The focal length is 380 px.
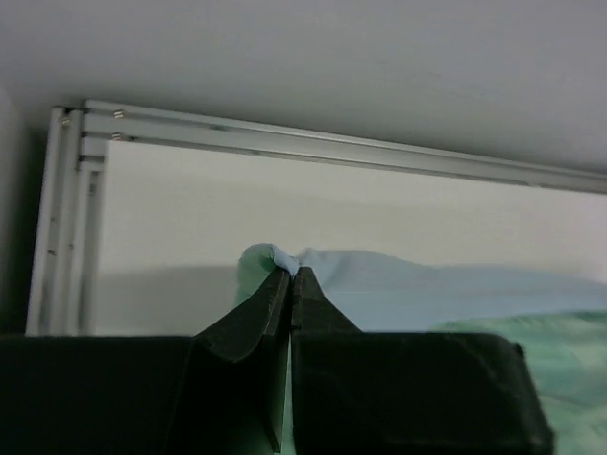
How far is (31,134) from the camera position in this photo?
49.2 centimetres

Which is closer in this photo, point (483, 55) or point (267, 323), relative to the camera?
point (267, 323)

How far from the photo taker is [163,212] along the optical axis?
42.2 centimetres

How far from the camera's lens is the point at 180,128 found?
0.474 meters

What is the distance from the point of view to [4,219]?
42.0 cm

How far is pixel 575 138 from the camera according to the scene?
664 mm

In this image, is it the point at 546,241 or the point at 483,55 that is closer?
the point at 483,55

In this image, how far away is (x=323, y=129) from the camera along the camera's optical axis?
0.563m

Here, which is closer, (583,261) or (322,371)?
(322,371)

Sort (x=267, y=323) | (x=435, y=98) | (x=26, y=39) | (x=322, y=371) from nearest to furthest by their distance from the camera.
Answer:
(x=322, y=371)
(x=267, y=323)
(x=26, y=39)
(x=435, y=98)

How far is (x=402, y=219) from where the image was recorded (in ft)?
1.761

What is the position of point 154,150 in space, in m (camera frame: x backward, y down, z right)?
(-0.438, -0.090, -0.174)

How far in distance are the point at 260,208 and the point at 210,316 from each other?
0.140 meters

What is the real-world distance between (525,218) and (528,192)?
58mm

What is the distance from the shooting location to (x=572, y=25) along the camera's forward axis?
1.341 feet

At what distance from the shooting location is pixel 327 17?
1.224 feet

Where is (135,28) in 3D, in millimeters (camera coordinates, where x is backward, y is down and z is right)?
(-365, -194, -163)

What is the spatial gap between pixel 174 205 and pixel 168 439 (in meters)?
0.423

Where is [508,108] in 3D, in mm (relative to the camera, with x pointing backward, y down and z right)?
(-554, -177, 306)

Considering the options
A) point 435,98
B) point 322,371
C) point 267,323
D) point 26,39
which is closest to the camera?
point 322,371

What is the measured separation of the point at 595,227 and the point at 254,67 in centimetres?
70.9

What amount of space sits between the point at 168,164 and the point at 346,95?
242 millimetres

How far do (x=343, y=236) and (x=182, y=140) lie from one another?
0.236 metres
